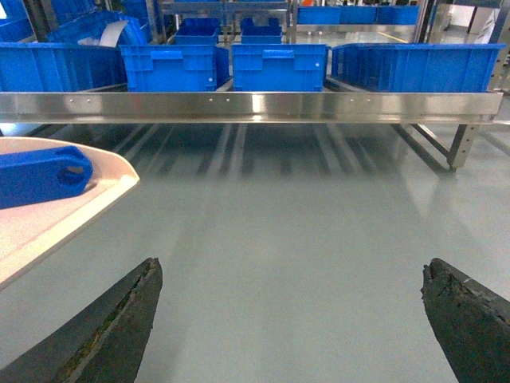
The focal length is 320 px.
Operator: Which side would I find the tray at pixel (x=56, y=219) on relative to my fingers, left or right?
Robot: It's left for the tray at pixel (x=56, y=219).
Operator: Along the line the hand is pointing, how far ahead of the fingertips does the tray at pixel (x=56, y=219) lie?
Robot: 6.0 inches in the pointing direction.
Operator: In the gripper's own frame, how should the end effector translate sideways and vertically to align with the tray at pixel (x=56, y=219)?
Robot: You'd move 7.6 inches to the left and 3.4 inches down.
